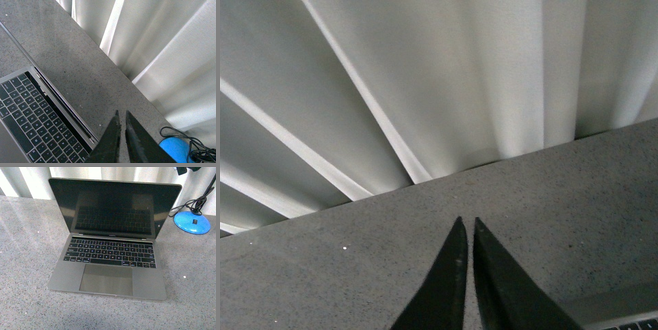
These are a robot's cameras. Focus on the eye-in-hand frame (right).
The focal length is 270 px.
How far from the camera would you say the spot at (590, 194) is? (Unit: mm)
approx. 374 mm
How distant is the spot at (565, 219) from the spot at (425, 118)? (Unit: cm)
approx. 23.0 cm
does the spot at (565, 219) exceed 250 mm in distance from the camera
yes
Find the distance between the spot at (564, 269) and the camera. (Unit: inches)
approx. 13.0 in
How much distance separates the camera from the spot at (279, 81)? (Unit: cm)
approx. 28.6 cm
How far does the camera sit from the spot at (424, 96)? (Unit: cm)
approx. 34.3 cm
